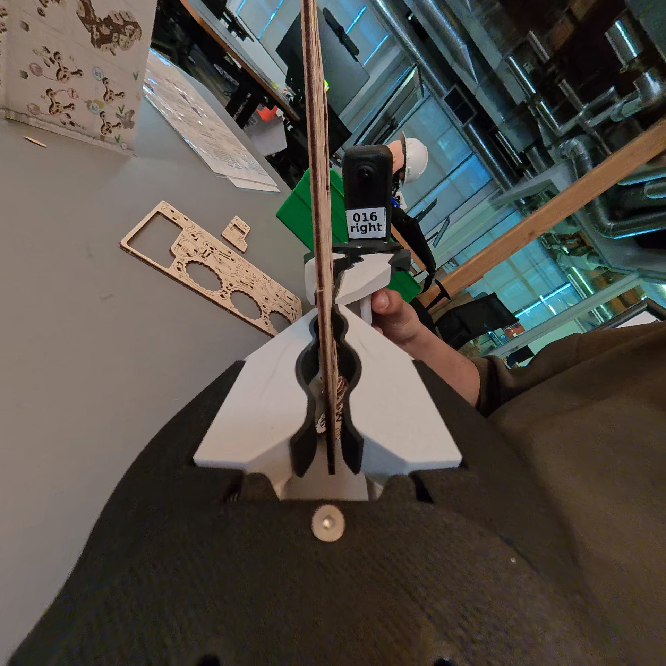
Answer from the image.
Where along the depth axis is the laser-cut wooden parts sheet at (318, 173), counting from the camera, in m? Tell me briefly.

Depth: 0.09 m.

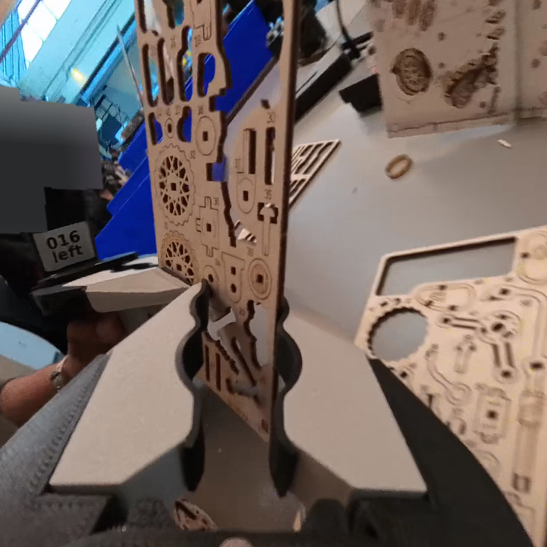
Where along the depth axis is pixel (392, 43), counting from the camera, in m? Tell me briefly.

Depth: 0.26 m.

